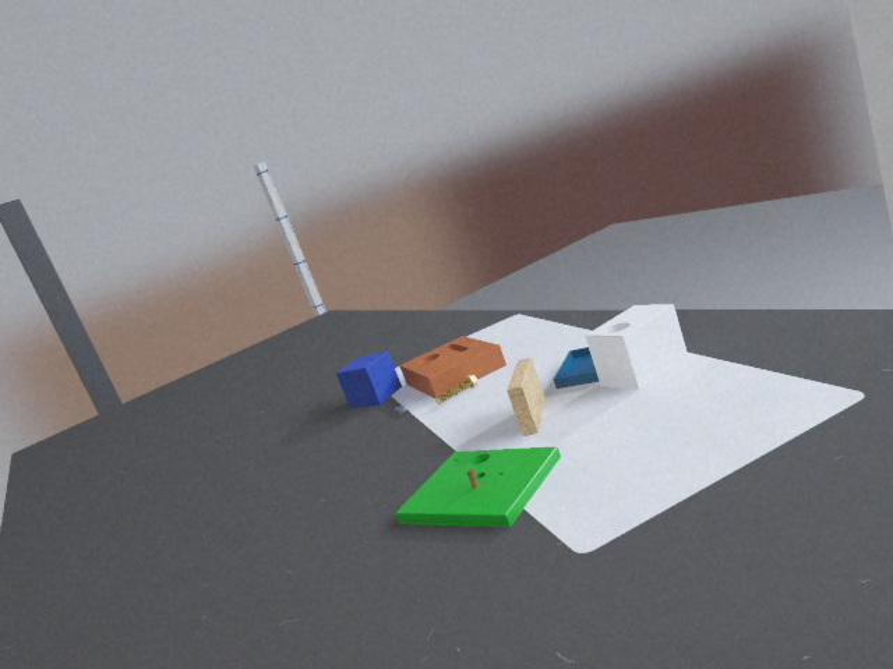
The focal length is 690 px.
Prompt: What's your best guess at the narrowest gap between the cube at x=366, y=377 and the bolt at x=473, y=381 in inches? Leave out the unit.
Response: 4

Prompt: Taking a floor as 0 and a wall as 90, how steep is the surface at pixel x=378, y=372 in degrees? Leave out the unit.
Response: 90

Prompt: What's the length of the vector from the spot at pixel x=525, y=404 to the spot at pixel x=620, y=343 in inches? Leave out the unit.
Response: 4

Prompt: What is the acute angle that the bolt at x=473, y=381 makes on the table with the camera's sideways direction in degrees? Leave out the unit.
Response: 36

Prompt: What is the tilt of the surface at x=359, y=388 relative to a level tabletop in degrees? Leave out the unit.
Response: 90

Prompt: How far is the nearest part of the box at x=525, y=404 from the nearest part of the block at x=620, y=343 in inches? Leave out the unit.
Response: 2

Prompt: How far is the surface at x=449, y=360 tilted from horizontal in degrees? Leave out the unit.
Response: 1

